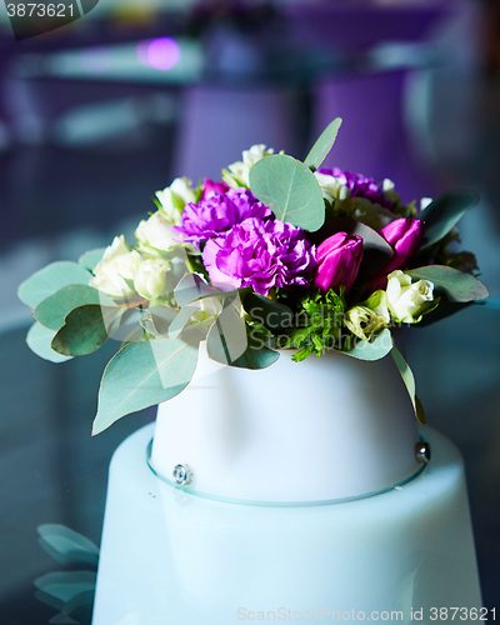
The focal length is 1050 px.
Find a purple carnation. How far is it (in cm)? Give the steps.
Position in the image: (260, 256)
Edges: (203, 258), (314, 254)
Span in pixels = √((314 - 203)² + (258 - 254)²) = 111 px
Actual span ≈ 6.3 cm
Distance = focal length × actual span / span in pixels = 1050 × 6.3 / 111 = 59.6 cm
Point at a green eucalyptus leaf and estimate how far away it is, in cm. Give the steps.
Position in the image: (144, 378)
Edges: (93, 426), (198, 340)
Span in pixels = √((198 - 93)² + (426 - 340)²) = 136 px
Actual span ≈ 7.8 cm
Distance = focal length × actual span / span in pixels = 1050 × 7.8 / 136 = 60.2 cm
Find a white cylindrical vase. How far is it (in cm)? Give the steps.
Position in the image: (289, 429)
Edges: (154, 436), (416, 424)
Span in pixels = √((416 - 154)² + (436 - 424)²) = 262 px
Actual span ≈ 15.4 cm
Distance = focal length × actual span / span in pixels = 1050 × 15.4 / 262 = 61.7 cm
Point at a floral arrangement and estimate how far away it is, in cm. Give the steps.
Position in the image: (255, 276)
Edges: (30, 329), (458, 235)
Span in pixels = √((458 - 30)² + (329 - 235)²) = 438 px
Actual span ≈ 25.5 cm
Distance = focal length × actual span / span in pixels = 1050 × 25.5 / 438 = 61.1 cm
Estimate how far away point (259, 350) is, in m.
0.596
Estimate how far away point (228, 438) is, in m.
0.611
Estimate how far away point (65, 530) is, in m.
0.675
